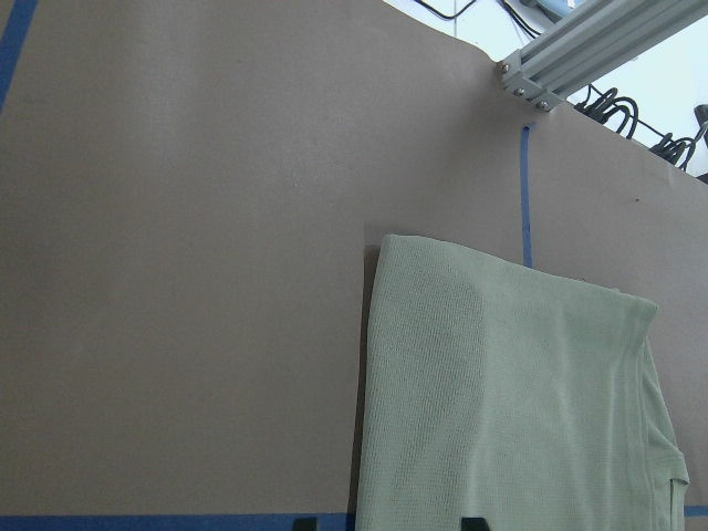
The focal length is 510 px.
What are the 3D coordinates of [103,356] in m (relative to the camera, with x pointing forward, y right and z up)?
(0.260, -0.127, -0.045)

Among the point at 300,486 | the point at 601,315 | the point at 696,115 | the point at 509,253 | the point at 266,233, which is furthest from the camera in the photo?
the point at 696,115

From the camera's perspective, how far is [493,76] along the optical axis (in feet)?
1.605

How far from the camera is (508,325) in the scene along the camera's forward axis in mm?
419

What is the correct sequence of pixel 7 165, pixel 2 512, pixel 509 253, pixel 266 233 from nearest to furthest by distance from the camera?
pixel 2 512 < pixel 7 165 < pixel 266 233 < pixel 509 253

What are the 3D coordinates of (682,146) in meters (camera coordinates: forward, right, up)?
(0.751, 0.480, 0.179)

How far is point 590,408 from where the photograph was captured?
0.446 metres

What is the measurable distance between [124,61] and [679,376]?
58.1 cm

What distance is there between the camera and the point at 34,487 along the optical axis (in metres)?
0.233

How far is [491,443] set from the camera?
378 millimetres

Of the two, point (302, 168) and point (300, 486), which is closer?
point (300, 486)

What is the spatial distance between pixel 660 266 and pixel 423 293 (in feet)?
1.150

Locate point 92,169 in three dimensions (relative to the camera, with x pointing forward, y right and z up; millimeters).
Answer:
(279, -142, 54)

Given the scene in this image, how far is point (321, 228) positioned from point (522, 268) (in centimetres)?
19.6

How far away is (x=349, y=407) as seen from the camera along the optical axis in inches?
12.84

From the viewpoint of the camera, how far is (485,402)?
384mm

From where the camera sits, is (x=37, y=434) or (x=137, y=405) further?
(x=137, y=405)

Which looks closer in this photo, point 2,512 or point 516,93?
point 2,512

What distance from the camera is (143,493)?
25.5cm

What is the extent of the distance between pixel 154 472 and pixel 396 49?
0.360 metres

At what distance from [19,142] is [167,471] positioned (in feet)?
0.609

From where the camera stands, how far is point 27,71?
273 mm

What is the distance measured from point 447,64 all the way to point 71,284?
356mm
